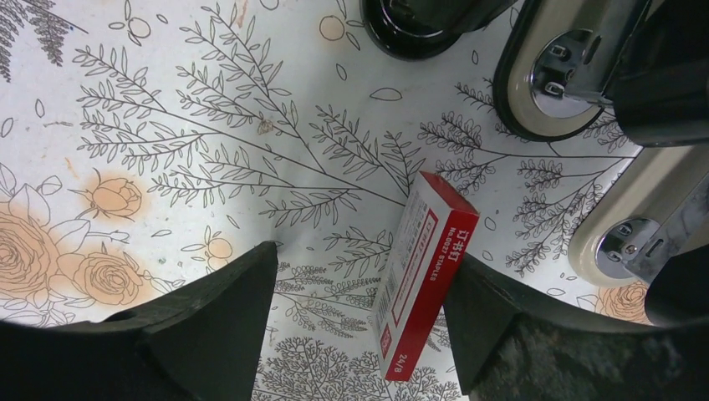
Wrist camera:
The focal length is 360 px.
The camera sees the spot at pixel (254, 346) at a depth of 5 inches.
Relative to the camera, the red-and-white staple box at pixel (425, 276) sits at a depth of 5 inches.
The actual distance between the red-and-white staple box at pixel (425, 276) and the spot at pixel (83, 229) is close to 5 inches.
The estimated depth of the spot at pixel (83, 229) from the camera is 6 inches.
